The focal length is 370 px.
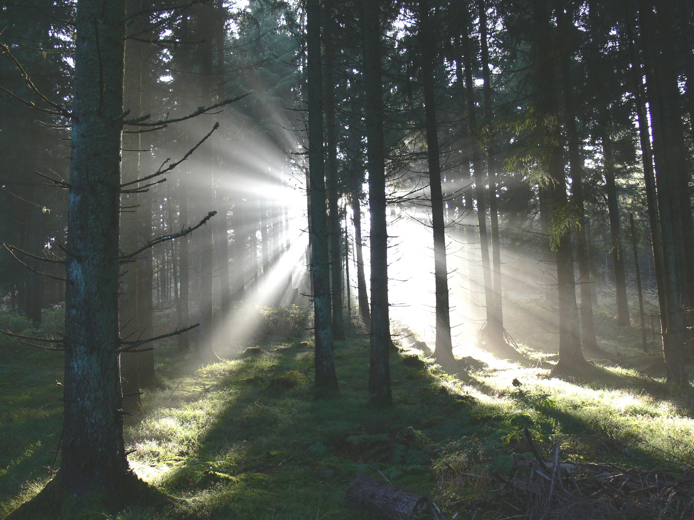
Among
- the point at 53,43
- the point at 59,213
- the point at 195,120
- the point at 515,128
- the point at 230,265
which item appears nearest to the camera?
the point at 515,128

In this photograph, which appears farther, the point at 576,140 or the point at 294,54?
the point at 294,54

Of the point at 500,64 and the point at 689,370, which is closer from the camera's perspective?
the point at 689,370

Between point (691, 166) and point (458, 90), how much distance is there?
7.95 m

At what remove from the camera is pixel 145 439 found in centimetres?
580

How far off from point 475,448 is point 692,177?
748 inches

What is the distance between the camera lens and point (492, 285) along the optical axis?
1614cm

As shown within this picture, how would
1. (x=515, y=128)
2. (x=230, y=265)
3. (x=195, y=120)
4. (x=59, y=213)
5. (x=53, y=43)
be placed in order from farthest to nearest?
1. (x=230, y=265)
2. (x=59, y=213)
3. (x=195, y=120)
4. (x=53, y=43)
5. (x=515, y=128)

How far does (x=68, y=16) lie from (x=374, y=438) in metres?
13.7

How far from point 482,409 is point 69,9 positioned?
1438cm

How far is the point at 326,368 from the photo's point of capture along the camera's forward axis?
344 inches

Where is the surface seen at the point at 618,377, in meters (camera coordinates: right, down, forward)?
(7.00, 3.04, 9.45)

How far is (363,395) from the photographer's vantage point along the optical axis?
841 cm

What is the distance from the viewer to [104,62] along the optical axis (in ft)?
11.2

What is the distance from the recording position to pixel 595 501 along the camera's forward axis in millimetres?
2902

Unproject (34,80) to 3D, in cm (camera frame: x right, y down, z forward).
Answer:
(-1011, -582, 1188)

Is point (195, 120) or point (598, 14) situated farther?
point (195, 120)

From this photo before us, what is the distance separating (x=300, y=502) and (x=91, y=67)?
15.7 ft

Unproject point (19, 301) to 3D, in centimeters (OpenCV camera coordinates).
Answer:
(-2179, 274, 2439)

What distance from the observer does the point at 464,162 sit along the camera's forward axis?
13.2 m

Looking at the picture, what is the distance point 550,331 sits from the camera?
1825cm

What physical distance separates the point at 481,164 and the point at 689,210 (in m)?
7.45

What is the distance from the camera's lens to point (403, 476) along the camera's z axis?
4348mm
